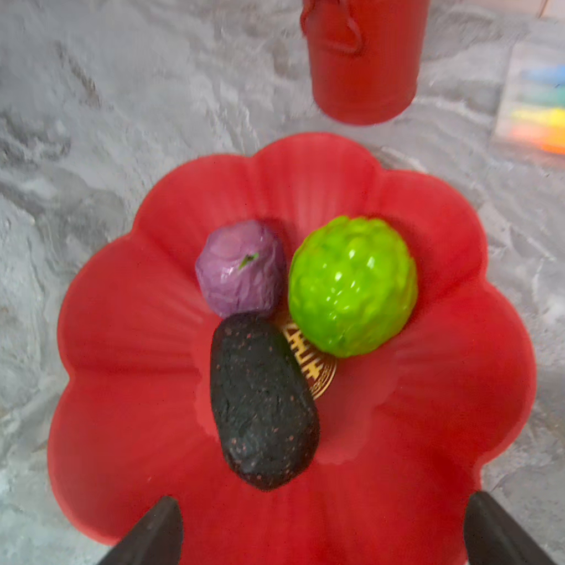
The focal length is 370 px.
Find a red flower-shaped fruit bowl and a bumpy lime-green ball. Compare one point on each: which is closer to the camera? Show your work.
Red flower-shaped fruit bowl: pixel (135, 346), depth ≈ 23.3 cm
Bumpy lime-green ball: pixel (351, 285), depth ≈ 18.2 cm
Depths: 18.2 < 23.3
Closer: bumpy lime-green ball
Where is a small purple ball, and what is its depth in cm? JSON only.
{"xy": [241, 269], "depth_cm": 20.8}
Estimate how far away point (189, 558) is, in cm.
17.5
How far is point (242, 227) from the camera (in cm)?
22.2
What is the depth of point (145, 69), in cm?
36.3
